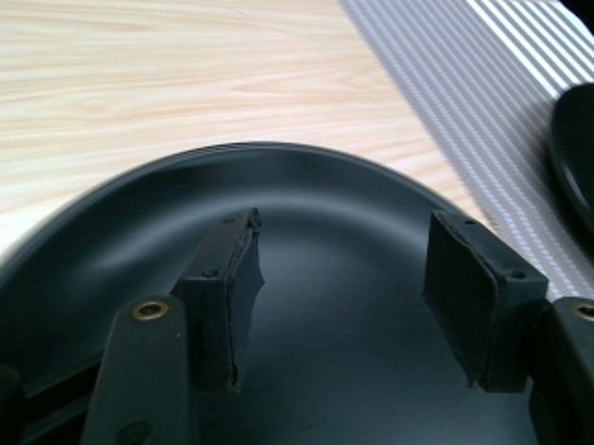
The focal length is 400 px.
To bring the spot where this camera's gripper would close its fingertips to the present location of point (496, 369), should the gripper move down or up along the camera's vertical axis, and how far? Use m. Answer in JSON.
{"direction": "down", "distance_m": 0.021}

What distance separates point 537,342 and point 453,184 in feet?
0.615

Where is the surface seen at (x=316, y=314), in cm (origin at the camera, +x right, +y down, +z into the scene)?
(0.8, 3.9, 17.0)

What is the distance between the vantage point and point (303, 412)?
0.150m

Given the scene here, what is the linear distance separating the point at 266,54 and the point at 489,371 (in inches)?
9.47

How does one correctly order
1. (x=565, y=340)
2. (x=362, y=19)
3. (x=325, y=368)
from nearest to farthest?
(x=565, y=340), (x=325, y=368), (x=362, y=19)

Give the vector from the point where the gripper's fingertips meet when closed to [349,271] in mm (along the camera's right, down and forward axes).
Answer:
(11, 15, 71)

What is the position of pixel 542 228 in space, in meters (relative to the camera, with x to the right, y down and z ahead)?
(0.153, 0.004, 0.244)

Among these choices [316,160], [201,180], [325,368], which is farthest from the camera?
[316,160]

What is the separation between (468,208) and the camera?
238 mm

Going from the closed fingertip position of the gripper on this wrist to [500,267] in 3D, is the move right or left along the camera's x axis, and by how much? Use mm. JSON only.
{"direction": "right", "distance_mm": 25}

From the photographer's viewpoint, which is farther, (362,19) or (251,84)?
(362,19)

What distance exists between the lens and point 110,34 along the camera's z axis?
0.237m

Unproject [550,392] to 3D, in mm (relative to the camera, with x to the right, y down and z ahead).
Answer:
(42, 28, 65)

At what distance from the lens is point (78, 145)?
193 millimetres

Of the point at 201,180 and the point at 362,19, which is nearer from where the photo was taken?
the point at 201,180

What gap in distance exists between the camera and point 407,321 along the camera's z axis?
6.99 inches

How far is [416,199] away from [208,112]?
0.402 feet

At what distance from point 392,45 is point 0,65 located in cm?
25.3

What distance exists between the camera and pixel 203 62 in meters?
0.245

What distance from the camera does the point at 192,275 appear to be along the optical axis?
0.073m

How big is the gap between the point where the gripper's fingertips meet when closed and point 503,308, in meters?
0.048

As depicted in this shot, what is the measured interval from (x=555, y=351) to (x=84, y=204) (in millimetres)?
171

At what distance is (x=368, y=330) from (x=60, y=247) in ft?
0.415

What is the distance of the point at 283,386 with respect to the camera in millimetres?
150

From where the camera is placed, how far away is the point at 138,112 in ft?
0.695

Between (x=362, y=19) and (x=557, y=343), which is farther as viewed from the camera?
(x=362, y=19)
